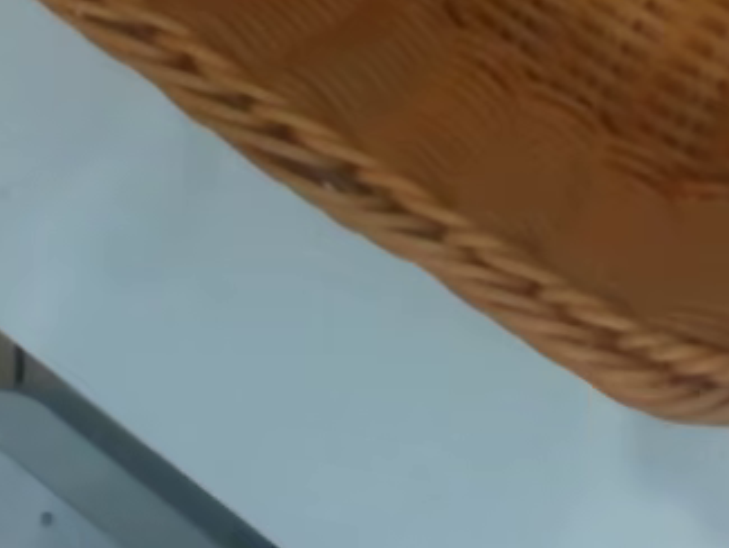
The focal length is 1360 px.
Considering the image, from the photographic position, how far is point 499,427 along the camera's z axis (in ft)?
1.175

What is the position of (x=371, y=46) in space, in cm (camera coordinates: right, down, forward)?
(0.1, -5.2, 31.9)

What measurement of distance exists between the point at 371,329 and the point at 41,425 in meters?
0.449

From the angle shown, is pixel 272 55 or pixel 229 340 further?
pixel 229 340

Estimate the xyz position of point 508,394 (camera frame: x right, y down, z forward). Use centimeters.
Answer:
(3.7, 3.1, 35.7)

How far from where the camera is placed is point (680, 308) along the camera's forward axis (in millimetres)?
271

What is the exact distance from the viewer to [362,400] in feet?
1.210

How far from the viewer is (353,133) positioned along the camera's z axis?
28.4cm

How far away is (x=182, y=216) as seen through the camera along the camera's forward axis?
1.246 ft

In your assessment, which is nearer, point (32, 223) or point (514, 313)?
point (514, 313)

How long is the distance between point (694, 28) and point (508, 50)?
0.043m

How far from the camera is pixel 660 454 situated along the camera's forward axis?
346 mm

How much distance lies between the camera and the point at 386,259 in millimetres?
364

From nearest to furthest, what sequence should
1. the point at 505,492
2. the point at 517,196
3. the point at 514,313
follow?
the point at 514,313
the point at 517,196
the point at 505,492

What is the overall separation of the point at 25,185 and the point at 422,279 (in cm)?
12.1

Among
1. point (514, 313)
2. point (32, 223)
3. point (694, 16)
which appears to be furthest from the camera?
point (32, 223)

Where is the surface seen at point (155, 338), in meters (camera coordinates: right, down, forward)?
(-0.059, 0.018, 0.385)

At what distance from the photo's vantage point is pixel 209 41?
28.7cm

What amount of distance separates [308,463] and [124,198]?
91mm

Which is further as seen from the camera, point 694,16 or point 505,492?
point 505,492

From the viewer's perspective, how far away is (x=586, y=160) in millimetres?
321

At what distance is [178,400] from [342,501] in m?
0.055
